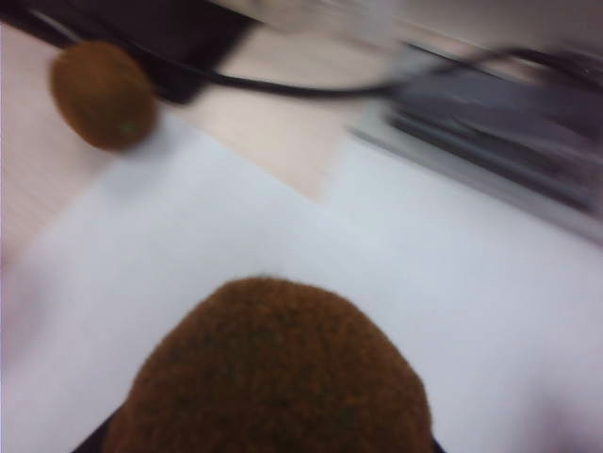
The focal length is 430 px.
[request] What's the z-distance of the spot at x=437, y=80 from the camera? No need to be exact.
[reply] 27 cm
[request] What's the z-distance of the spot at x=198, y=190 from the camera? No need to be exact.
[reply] 28 cm
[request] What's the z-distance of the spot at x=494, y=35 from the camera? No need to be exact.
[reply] 30 cm
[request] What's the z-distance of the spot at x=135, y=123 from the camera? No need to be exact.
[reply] 28 cm
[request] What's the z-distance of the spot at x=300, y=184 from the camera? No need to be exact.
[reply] 28 cm
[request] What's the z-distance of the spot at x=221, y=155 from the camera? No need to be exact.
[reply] 29 cm
